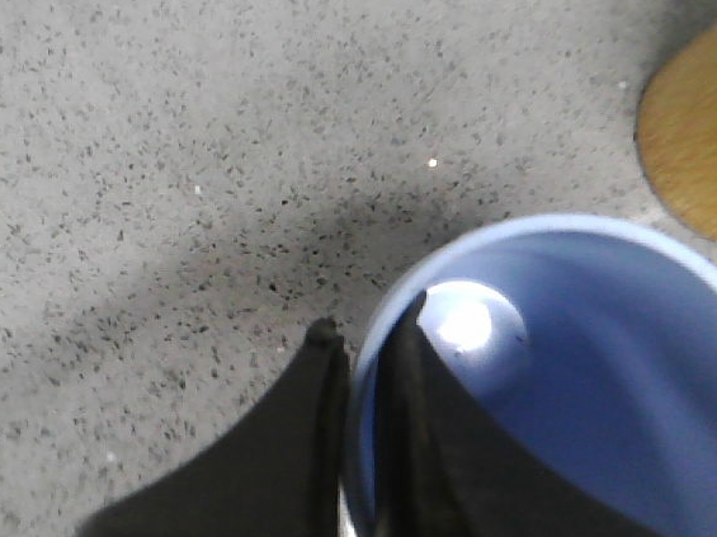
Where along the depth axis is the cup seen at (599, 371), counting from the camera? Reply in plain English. Around 157 mm.
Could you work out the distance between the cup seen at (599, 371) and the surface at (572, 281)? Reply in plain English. Estimated: 25 mm.
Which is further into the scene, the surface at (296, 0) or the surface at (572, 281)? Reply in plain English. the surface at (296, 0)
